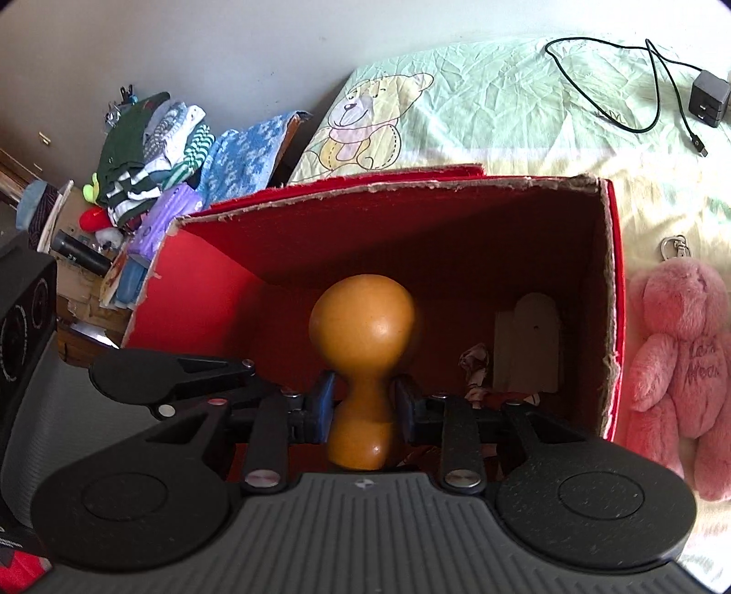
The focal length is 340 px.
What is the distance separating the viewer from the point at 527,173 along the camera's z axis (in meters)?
0.25

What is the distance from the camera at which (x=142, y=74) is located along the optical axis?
1.766 feet

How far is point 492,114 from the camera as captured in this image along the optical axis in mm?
293

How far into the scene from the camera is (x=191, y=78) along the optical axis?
547 mm

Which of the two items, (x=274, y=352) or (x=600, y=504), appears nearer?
(x=600, y=504)

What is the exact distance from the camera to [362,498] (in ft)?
0.17

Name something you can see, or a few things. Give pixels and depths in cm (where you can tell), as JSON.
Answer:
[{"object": "bed", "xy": [511, 104], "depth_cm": 28.7}, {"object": "red cardboard box", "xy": [611, 292], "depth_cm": 7.9}, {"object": "black charger", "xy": [707, 102]}, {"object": "pink plush bear", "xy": [680, 361]}, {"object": "orange wooden gourd", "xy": [362, 361], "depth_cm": 12.1}]

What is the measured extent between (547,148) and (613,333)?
24.1 cm

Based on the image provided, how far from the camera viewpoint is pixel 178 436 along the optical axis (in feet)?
0.23

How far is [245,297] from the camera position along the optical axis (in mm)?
302

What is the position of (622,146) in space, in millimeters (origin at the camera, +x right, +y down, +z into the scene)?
(222, -130, 212)

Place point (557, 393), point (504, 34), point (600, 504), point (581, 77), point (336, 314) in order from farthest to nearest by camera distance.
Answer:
point (504, 34) → point (581, 77) → point (557, 393) → point (336, 314) → point (600, 504)

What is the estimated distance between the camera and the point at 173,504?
4.4 centimetres

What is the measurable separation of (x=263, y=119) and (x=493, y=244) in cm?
66.5

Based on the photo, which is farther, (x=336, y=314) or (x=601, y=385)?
(x=336, y=314)

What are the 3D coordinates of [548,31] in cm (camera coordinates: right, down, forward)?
(24.2, -35.2, 30.0)

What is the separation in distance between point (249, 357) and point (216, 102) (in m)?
0.61

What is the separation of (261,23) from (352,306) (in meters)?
0.56
